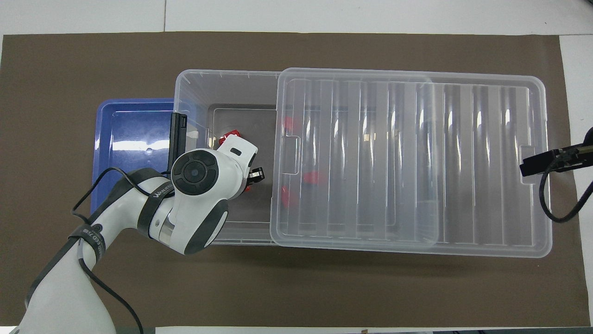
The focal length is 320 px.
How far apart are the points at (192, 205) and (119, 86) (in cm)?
61.0
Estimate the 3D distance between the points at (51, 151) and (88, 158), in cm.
11.2
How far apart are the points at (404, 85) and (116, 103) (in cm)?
73.5
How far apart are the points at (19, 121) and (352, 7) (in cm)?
98.6
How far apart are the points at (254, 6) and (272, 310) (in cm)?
83.5
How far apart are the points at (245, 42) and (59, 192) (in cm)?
64.6
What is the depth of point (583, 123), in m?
0.873
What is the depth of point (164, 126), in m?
0.868
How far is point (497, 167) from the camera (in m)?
0.673
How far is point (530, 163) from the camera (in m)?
0.489
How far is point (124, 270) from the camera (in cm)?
81.8
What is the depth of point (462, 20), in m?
0.912
